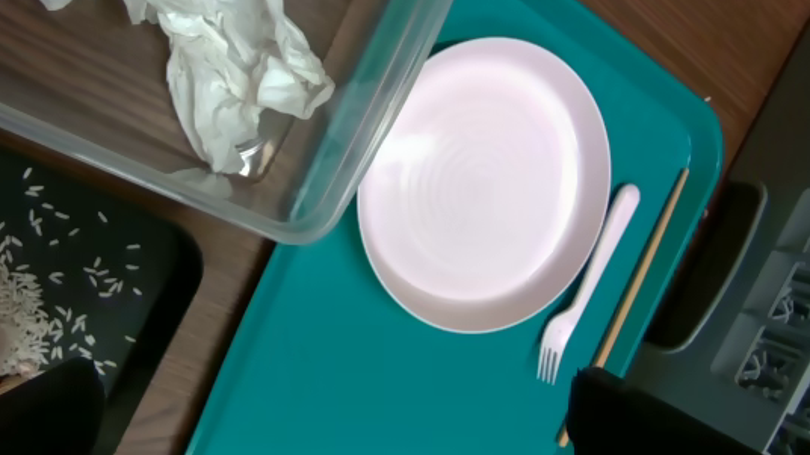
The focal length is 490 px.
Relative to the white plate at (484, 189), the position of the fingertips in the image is lower.
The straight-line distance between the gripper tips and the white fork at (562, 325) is 32.1 centimetres.
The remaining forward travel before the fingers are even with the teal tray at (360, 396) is 16.9 centimetres.
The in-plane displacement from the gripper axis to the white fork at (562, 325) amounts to 16.8 centimetres right and 16.4 centimetres down.
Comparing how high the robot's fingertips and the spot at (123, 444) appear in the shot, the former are higher.
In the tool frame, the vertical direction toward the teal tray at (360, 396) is down.
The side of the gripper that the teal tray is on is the right.
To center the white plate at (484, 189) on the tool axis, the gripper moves 9.8 centimetres right and 5.9 centimetres down.
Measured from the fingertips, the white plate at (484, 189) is 25.6 centimetres away.
